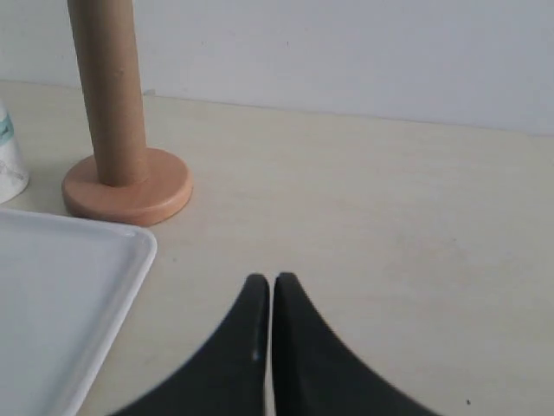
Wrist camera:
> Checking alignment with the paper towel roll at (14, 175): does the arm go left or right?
left
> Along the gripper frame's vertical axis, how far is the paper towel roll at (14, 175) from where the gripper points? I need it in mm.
down 66
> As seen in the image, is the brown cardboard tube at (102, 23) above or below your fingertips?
Above.
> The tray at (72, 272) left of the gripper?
Yes.
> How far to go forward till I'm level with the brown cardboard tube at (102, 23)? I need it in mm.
269
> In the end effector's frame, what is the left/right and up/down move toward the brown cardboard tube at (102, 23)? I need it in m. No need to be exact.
left 0.13, up 0.08
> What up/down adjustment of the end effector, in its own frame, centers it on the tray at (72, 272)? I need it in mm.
down 117
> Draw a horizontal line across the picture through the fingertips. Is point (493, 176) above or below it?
Above.
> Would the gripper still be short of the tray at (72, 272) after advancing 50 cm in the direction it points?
No.
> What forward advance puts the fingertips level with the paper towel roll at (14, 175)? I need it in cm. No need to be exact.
31
